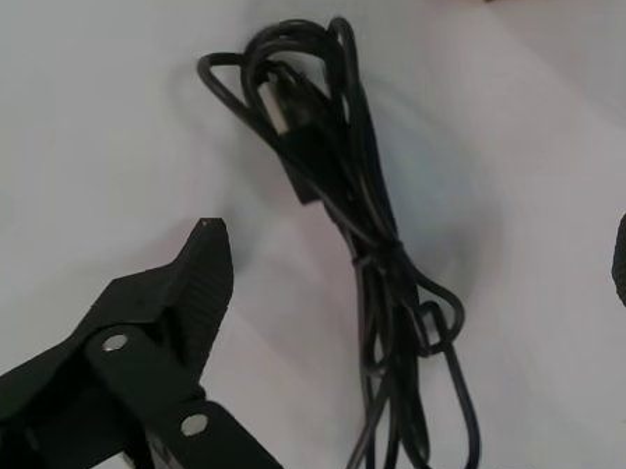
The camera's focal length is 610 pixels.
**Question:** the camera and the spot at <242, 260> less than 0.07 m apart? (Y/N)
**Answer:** N.

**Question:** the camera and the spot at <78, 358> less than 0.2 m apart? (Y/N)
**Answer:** Y.

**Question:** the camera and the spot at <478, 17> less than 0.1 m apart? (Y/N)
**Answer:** N.

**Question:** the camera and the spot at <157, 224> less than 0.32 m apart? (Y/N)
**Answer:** Y.

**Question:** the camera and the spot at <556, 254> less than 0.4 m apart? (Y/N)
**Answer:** Y.

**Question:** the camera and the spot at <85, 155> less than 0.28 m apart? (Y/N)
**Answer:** Y.

